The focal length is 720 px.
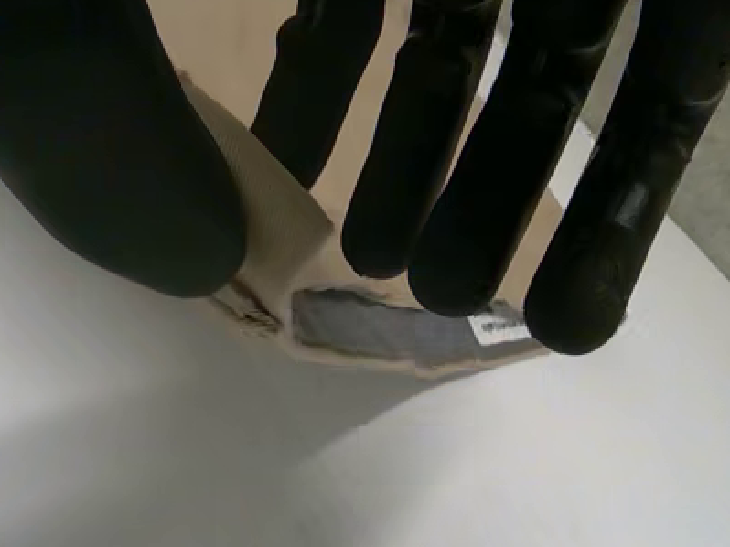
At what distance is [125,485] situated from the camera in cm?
19.2

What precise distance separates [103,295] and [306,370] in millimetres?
76

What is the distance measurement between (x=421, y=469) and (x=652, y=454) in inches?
6.44

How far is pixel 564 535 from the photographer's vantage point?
282mm

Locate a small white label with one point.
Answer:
(502, 330)

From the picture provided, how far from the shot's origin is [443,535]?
0.245 meters

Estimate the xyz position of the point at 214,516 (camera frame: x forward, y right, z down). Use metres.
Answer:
(0.201, -0.043, 0.070)

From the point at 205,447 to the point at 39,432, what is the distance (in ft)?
0.159

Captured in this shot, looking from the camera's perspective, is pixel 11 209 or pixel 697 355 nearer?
pixel 11 209

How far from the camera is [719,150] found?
651mm

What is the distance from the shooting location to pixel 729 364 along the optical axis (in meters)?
0.514

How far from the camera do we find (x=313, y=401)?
0.253 metres

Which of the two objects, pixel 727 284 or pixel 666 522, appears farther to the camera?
pixel 727 284

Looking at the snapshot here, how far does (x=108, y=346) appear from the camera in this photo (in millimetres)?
220

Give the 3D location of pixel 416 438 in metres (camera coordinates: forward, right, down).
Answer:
(0.271, 0.019, 0.063)

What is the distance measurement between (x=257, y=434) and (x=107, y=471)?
0.052 m

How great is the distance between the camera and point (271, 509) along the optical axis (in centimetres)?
21.4

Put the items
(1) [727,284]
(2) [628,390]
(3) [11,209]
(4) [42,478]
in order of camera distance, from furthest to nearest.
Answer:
1. (1) [727,284]
2. (2) [628,390]
3. (3) [11,209]
4. (4) [42,478]
